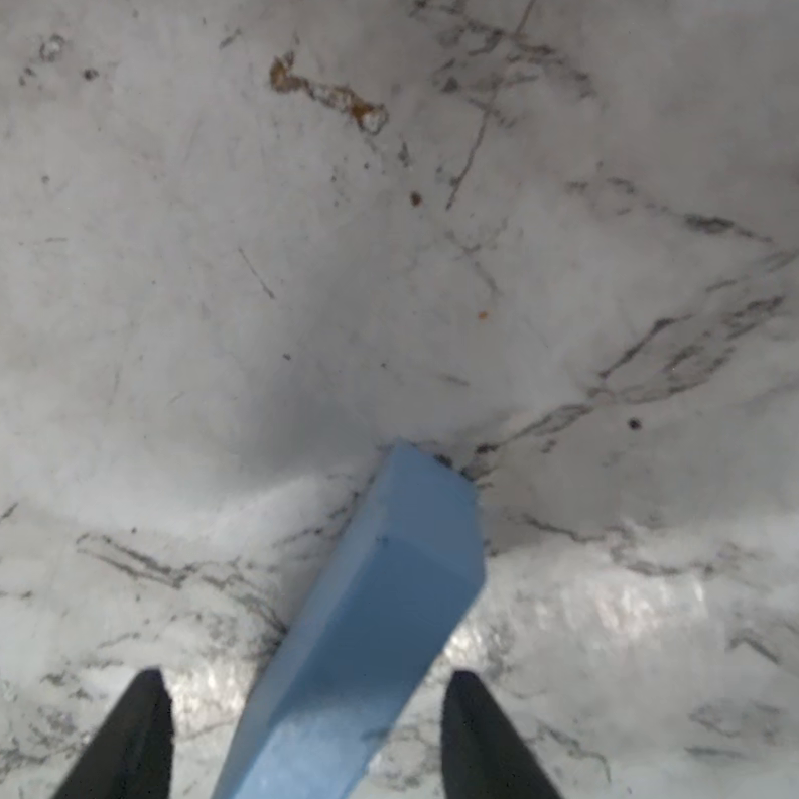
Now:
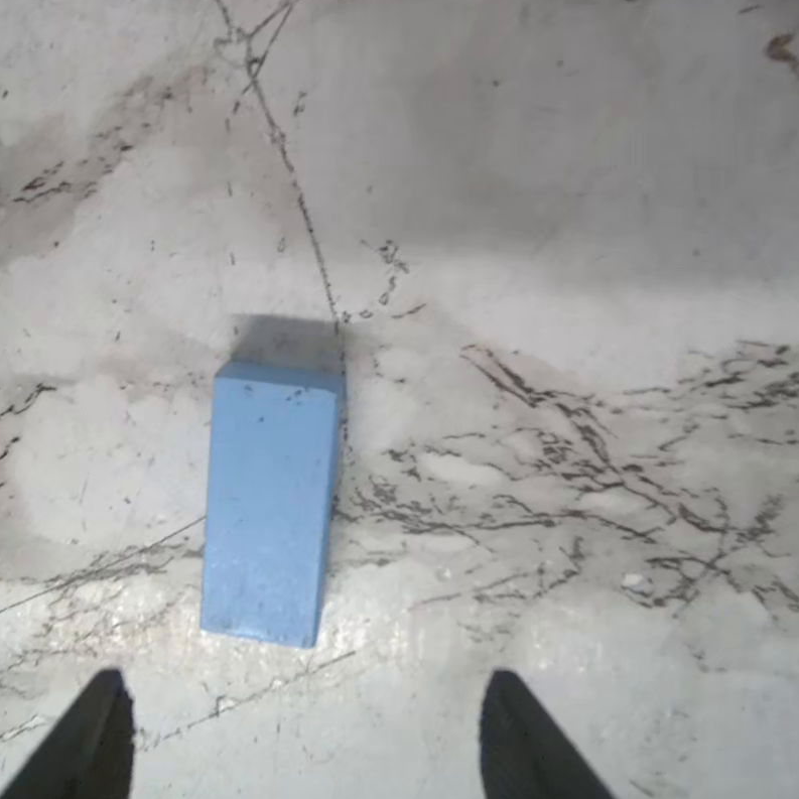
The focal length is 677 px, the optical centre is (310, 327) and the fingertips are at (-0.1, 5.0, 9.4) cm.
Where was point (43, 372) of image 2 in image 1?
out of view
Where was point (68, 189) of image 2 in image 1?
out of view
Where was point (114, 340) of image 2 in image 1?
out of view
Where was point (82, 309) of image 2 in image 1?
out of view
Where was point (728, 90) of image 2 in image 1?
[245, 146]
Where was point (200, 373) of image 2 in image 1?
out of view
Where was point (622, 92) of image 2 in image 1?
[125, 189]
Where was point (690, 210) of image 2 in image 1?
[260, 306]
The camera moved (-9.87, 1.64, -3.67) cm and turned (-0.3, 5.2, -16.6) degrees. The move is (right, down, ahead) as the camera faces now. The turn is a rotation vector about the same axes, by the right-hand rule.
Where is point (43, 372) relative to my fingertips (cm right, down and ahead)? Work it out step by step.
In image 1: out of view, so can't triangulate
Depth by eye ≈ 17.3 cm
Right of the camera = (x - centre x) × depth / focal length = (43 - 310) × 17.3 / 677 = -6.8 cm
Down from the camera = (y - centre y) × depth / focal length = (372 - 327) × 17.3 / 677 = 1.1 cm
From the fingertips = (right, down, depth) - fingertips = (-6.8, 1.1, 17.3) - (-0.1, 5.0, 9.4) = (-6.7, -3.9, 7.9) cm
Would the fingertips close on that exact spot? no
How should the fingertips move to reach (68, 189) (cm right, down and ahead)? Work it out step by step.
In image 1: out of view, so can't triangulate
Depth by eye ≈ 16.4 cm
Right of the camera ≈ -5.9 cm
Down from the camera ≈ -3.1 cm
From the fingertips = (right, down, depth) - fingertips = (-5.9, -3.1, 16.4) - (-0.1, 5.0, 9.4) = (-5.8, -8.1, 7.0) cm
Would the fingertips close on that exact spot? no
